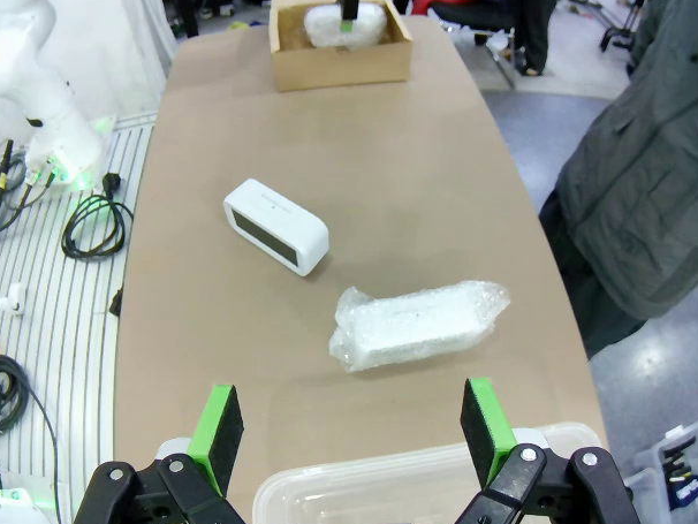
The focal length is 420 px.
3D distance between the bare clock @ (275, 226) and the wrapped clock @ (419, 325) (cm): 19.9
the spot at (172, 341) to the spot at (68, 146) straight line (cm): 56.4
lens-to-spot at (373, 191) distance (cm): 59.9
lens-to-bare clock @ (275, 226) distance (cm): 48.2
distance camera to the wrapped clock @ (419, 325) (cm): 41.7
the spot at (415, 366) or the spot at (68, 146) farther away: spot at (68, 146)
